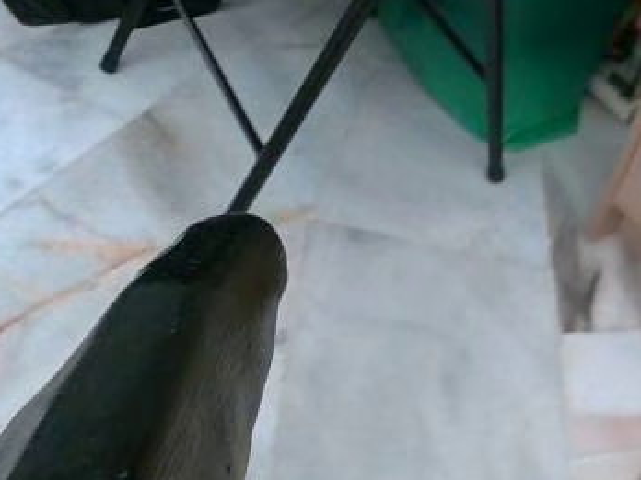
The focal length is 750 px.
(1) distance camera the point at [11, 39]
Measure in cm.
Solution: 113.5 centimetres from the camera.
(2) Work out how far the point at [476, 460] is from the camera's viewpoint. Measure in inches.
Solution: That's 29.9 inches.
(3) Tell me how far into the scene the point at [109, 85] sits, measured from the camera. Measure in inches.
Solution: It's roughly 42.5 inches from the lens.
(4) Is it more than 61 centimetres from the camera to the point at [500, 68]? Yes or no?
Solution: Yes.
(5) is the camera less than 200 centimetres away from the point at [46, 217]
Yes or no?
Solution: Yes.
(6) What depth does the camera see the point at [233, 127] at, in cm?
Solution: Somewhere near 103.6 centimetres.
